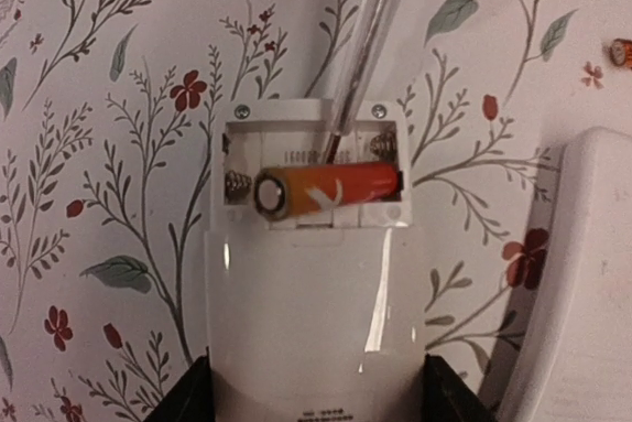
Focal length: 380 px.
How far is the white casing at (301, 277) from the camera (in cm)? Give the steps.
True size ≈ 5.2 cm
Opposite edges: (206, 277), (421, 277)
Size in pixels = 421 - 206 = 215 px
Depth = focal length · true size / size in pixels = 380 · 5.2 / 215 = 9.2 cm
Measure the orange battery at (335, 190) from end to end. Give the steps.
True size ≈ 3.6 cm
Opposite edges: (255, 195), (400, 187)
Size in pixels = √((400 - 255)² + (195 - 187)²) = 145 px
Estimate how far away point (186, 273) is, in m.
0.112
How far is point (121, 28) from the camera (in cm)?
13.1
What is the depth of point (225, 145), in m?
0.094
